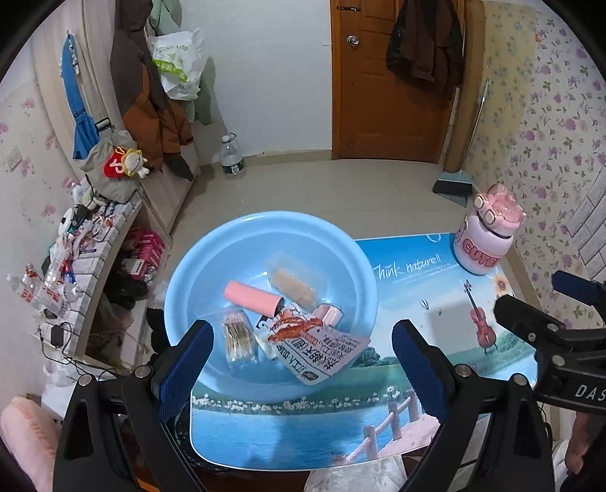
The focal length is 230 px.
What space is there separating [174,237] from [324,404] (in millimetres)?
1289

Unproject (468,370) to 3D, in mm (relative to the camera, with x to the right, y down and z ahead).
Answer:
(60, 41, 60)

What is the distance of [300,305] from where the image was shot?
0.334 metres

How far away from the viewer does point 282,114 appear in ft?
4.325

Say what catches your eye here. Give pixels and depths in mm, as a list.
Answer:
- snack packet [322,348]: 220 mm
- blue basin [212,265]: 320 mm

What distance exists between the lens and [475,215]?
0.311 m

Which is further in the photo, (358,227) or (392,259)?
(358,227)

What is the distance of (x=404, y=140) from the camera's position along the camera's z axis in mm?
1448

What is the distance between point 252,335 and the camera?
285mm

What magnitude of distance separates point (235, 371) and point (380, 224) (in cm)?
110.8

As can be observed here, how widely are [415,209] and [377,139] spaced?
0.608m

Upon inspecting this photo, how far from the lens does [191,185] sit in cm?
152.6

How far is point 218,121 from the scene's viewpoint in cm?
130.3

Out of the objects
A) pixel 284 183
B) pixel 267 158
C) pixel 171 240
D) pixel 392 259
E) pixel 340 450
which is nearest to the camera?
pixel 340 450

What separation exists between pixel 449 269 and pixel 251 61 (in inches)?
57.38

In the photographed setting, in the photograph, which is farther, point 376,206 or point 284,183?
point 284,183

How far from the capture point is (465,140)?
1154 mm

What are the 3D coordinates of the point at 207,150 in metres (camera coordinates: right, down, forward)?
(-0.693, -0.772, 1.467)
